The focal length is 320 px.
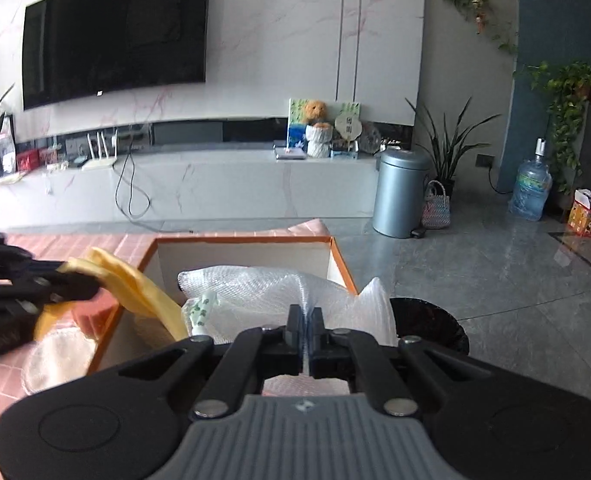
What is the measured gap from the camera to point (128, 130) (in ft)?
5.181

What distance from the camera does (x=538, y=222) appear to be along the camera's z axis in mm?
1798

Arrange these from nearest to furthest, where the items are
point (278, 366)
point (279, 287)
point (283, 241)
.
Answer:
point (278, 366)
point (279, 287)
point (283, 241)

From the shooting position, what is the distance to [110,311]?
1.038 feet

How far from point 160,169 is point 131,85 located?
49.7cm

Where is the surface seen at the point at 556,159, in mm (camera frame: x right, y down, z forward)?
(1893, -585, 1735)

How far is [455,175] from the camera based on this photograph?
1936 mm

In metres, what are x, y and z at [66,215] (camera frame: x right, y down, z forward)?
(-1.304, -0.136, 1.505)

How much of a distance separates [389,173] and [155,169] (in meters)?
1.125

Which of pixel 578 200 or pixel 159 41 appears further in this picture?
pixel 578 200

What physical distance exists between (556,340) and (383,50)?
1.644 m

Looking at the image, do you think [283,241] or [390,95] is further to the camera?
[390,95]

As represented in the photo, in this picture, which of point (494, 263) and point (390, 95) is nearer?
point (494, 263)

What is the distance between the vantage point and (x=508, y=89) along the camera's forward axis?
165.5cm

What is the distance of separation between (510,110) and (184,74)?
6.688 ft

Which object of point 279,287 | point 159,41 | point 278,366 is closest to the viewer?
point 278,366

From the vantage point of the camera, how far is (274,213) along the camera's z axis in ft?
5.415

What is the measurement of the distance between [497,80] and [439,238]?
1.193 meters

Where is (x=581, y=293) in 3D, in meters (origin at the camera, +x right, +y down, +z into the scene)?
(1.356, 0.259, 1.076)

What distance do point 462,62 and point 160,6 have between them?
1.749 metres

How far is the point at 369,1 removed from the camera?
138.6cm

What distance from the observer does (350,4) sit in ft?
4.561

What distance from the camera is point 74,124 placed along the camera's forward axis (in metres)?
1.514
